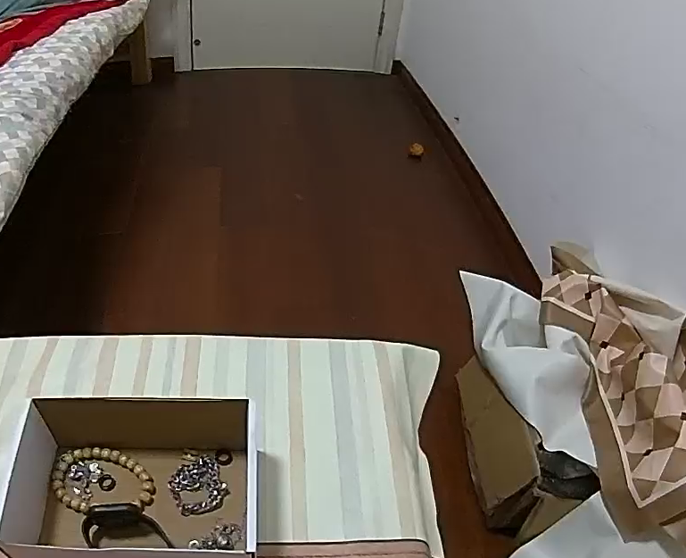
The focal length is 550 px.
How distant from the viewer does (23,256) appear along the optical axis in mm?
1225

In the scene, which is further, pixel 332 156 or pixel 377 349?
pixel 332 156

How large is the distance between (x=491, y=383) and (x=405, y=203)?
78.8 cm

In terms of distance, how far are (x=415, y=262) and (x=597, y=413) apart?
2.149 ft

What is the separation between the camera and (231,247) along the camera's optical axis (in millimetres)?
1314

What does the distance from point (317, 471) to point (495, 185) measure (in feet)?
4.033

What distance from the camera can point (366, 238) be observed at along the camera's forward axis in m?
1.402

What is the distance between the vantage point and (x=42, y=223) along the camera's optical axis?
52.50 inches

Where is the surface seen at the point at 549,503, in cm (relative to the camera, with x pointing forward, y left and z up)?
(69.7, -30.1, -30.3)

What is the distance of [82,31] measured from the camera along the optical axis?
48.30 inches

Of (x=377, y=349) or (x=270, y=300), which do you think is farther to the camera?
(x=270, y=300)

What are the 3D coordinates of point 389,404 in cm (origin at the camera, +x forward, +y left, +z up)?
(47.9, -4.2, -11.1)

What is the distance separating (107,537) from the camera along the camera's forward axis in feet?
1.137

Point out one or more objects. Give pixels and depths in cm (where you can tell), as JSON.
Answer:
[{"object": "wooden bead bracelet", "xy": [69, 471]}, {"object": "black wristband", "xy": [121, 525], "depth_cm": 35.0}, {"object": "patterned scarf", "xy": [648, 382], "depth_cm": 69.7}, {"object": "silver chain", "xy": [199, 488]}, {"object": "white cardboard box", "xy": [15, 477], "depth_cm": 31.6}]

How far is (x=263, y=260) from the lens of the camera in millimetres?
1292

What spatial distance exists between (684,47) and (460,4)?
41.32 inches

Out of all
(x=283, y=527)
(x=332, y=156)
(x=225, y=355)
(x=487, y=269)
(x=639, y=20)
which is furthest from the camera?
(x=332, y=156)

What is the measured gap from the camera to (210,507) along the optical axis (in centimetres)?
37.9
